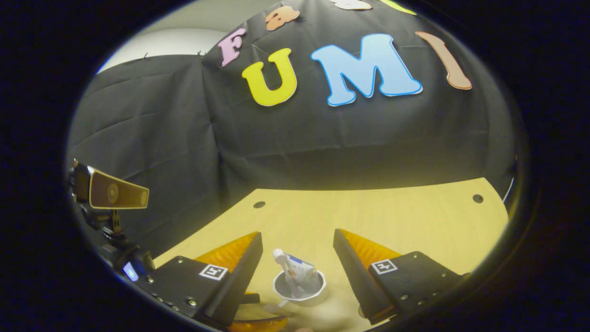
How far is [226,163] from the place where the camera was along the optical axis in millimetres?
928

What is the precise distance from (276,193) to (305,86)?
1.742 ft

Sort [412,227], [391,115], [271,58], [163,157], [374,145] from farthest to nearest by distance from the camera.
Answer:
[163,157], [271,58], [374,145], [391,115], [412,227]

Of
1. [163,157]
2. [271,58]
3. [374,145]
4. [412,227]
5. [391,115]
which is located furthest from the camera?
[163,157]

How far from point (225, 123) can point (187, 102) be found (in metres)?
0.356

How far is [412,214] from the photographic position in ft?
1.037

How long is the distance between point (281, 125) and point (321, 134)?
0.193 meters

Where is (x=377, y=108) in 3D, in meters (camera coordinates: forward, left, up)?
(0.430, -0.280, 0.223)

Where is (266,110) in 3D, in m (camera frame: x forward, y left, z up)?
(0.681, 0.136, 0.304)

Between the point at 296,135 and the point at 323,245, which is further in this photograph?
the point at 296,135

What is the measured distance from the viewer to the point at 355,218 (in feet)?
1.280

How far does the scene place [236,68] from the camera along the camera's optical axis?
677mm

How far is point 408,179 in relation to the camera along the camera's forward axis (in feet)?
1.476

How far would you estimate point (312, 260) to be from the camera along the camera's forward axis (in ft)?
0.906

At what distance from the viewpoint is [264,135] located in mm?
731

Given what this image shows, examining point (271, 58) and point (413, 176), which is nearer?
point (413, 176)

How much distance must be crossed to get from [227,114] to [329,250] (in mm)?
905

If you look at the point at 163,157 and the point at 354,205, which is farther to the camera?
the point at 163,157

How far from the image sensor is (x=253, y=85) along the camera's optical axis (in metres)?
0.671

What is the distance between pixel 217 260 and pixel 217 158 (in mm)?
964

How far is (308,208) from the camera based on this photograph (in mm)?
495

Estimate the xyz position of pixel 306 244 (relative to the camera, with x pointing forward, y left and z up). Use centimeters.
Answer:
(33.4, -2.9, -22.2)

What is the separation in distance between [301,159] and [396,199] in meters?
0.438
